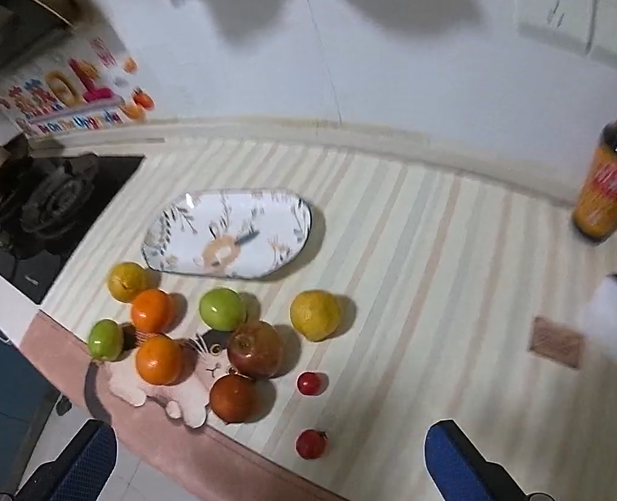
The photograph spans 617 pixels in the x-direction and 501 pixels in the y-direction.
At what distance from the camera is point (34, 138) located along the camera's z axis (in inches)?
42.27

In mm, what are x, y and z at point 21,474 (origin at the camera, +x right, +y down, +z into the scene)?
(-1332, 989, 1108)

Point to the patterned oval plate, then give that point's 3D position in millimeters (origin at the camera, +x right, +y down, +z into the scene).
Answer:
(230, 231), at (-117, -30, 556)

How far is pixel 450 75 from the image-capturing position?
0.431 metres

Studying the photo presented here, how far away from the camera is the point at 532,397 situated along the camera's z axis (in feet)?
1.095

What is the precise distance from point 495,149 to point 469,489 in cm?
51.8

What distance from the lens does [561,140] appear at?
1.346 ft

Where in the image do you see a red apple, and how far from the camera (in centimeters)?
[255, 347], 38.5 centimeters

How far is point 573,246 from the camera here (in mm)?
430

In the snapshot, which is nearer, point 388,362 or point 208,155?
point 388,362

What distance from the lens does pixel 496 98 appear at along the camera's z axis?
42.2 cm

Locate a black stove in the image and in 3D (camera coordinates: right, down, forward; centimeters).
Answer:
(55,209), at (-58.9, -12.2, 73.4)

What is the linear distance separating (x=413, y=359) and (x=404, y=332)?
0.035 metres

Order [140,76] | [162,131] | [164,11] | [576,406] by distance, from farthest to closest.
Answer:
[162,131]
[140,76]
[164,11]
[576,406]

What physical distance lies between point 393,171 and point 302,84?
7.78 inches

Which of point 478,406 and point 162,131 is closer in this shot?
point 478,406

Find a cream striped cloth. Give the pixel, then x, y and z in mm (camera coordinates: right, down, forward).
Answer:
[424,282], at (144, 35, 447)

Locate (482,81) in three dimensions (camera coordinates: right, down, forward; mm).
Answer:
(227, -228, 413)

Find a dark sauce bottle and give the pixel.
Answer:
(606, 191)

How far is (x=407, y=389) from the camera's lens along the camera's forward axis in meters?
0.373

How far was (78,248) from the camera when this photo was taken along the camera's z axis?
2.132 ft

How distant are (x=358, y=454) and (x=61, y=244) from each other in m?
0.703

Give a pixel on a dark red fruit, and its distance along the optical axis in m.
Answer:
[234, 397], 0.359 m
